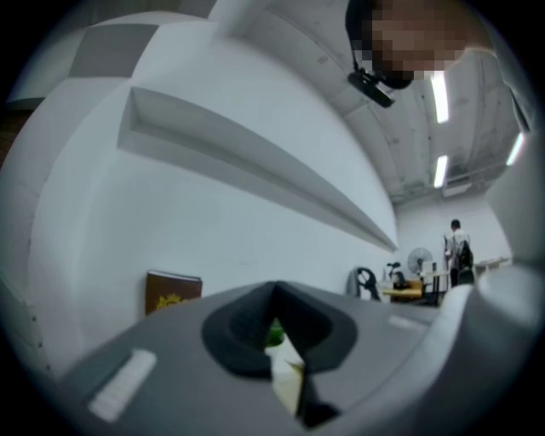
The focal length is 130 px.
Looking through the camera, the surface at (318, 143) is about 65.8cm away.
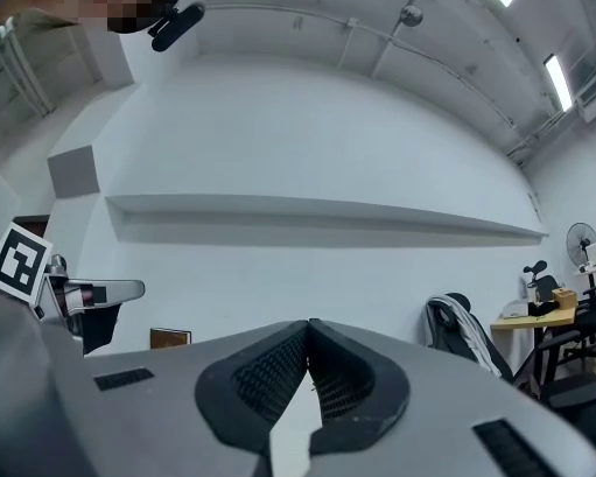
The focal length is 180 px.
Looking through the camera, the surface at (218, 156) is about 65.9cm away.
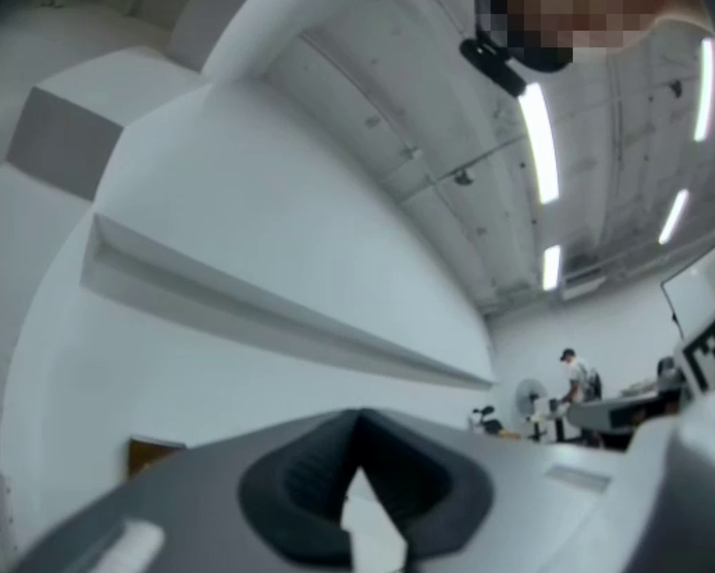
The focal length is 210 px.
Looking through the camera, the surface at (375, 198) is about 170.2cm away.
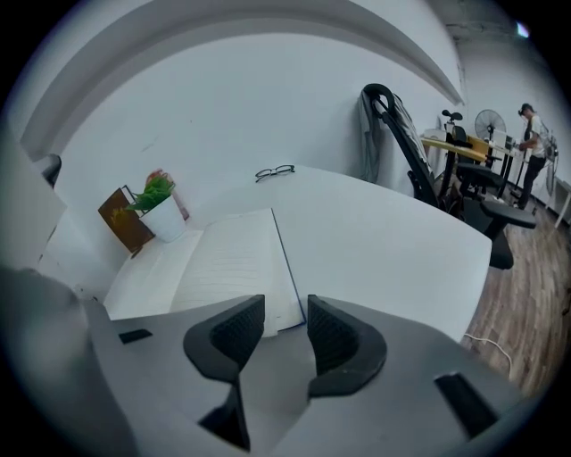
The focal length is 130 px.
Looking through the camera, the surface at (285, 162) is about 50.0cm away.
